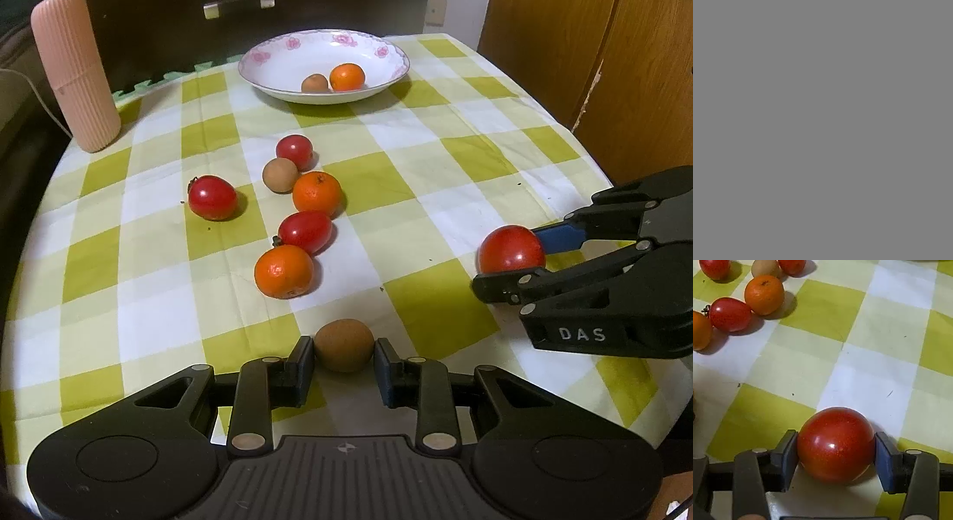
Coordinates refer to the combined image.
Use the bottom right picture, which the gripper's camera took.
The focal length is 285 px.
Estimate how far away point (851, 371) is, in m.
0.200
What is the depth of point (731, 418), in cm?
18.0
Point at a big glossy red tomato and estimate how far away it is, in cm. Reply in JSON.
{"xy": [835, 444], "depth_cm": 12.3}
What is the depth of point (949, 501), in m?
0.147
